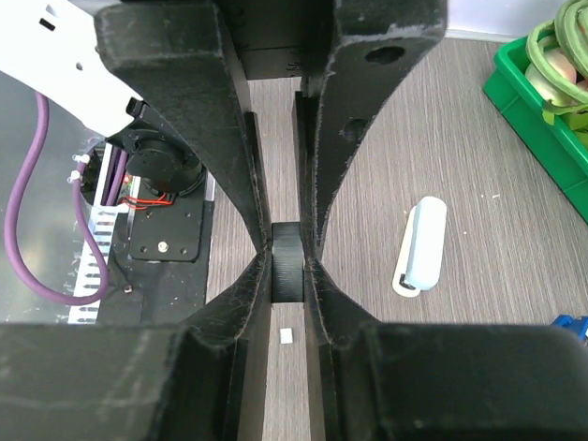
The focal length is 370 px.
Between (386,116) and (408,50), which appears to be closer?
(408,50)

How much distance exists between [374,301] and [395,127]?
0.217 meters

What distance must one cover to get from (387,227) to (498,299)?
14.2cm

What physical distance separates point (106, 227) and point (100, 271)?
2.48 inches

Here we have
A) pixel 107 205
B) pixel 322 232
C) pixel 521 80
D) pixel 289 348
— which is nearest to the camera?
pixel 322 232

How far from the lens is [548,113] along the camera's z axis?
1.255 ft

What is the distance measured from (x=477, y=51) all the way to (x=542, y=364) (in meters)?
0.593

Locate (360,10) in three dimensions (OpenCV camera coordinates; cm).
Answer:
(1.2, -3.7, 6.4)

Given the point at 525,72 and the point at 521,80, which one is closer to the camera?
the point at 521,80

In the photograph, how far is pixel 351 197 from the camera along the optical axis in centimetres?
41.9

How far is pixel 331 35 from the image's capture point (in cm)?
6.8

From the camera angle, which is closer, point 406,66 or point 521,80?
point 406,66

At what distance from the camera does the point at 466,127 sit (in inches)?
18.38

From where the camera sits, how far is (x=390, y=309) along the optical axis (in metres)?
0.381

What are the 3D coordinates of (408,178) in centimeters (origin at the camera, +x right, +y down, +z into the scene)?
(13.6, -5.0, 43.4)

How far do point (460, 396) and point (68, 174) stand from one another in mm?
454

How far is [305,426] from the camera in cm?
33.8

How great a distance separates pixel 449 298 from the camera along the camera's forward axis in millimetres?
390

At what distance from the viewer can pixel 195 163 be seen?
0.345m

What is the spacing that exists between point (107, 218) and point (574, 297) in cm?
51.6

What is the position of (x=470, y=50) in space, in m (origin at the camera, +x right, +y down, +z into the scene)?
(0.249, -0.240, 0.511)

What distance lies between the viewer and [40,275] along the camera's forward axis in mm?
359

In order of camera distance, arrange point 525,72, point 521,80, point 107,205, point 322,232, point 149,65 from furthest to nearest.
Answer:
point 525,72 → point 521,80 → point 107,205 → point 322,232 → point 149,65
